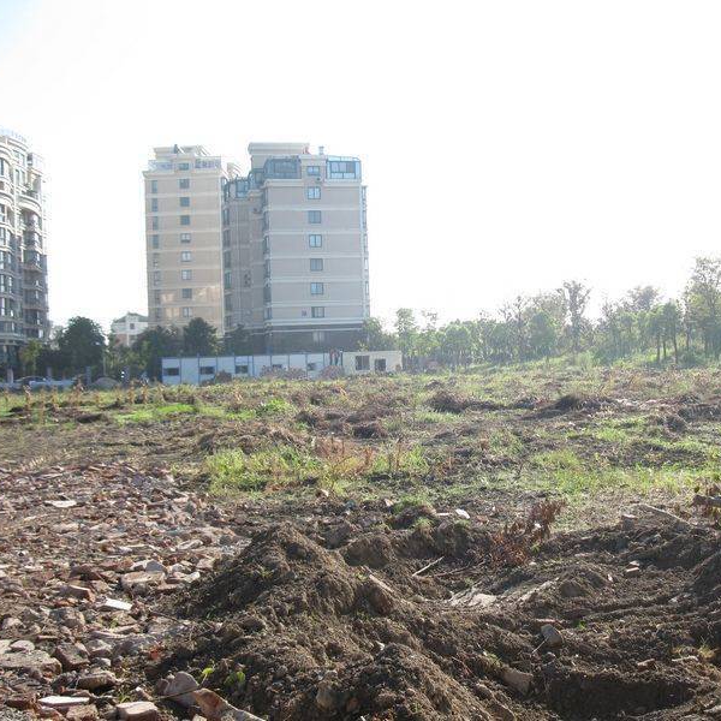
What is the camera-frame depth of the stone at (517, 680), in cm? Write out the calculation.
Edge pixels: (500, 674), (532, 686)
Real size across the line of sight ≈ 21.5 cm
Size in pixels = sqrt((532 - 500)^2 + (686 - 674)^2) = 34 px
Focal length ≈ 770 px
Distance = focal length * real size / size in pixels = 770 * 21.5 / 34 = 486.9 cm
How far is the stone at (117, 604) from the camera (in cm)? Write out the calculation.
Edge pixels: (102, 602), (132, 608)
Real size across the line of sight ≈ 24.0 cm
Size in pixels = sqrt((132 - 102)^2 + (608 - 602)^2) = 31 px
Distance = focal length * real size / size in pixels = 770 * 24.0 / 31 = 596.1 cm
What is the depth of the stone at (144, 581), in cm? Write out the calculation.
Edge pixels: (119, 583), (164, 578)
Real size across the line of sight ≈ 39.8 cm
Size in pixels = sqrt((164 - 119)^2 + (583 - 578)^2) = 45 px
Distance = focal length * real size / size in pixels = 770 * 39.8 / 45 = 681.0 cm
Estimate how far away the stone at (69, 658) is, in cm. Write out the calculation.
Edge pixels: (54, 655), (88, 655)
Real size across the line of sight ≈ 22.1 cm
Size in pixels = 88 - 54 = 34 px
Distance = focal length * real size / size in pixels = 770 * 22.1 / 34 = 500.5 cm
